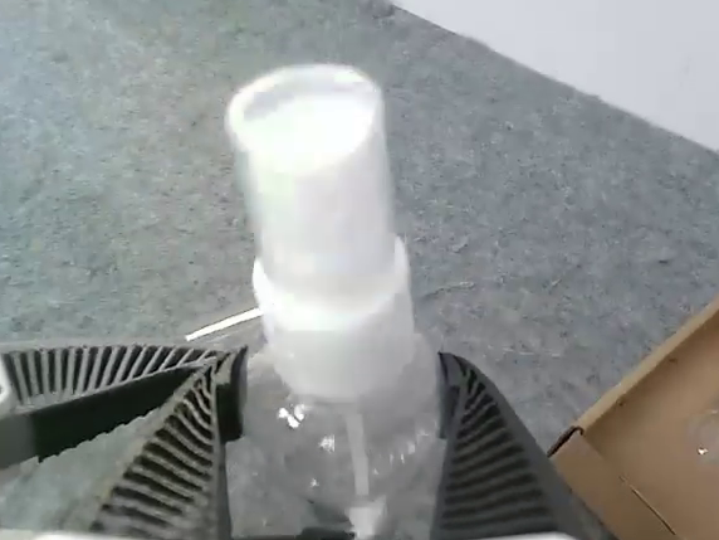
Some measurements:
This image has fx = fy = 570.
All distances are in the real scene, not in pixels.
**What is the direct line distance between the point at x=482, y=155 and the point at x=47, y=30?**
Approx. 17.8in

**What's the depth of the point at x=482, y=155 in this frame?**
Approx. 18.7in

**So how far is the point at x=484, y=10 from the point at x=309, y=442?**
Approx. 20.6in

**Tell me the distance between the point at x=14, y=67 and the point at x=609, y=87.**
Approx. 21.9in

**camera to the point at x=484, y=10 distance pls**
Approx. 21.3in

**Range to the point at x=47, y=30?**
Approx. 22.6in

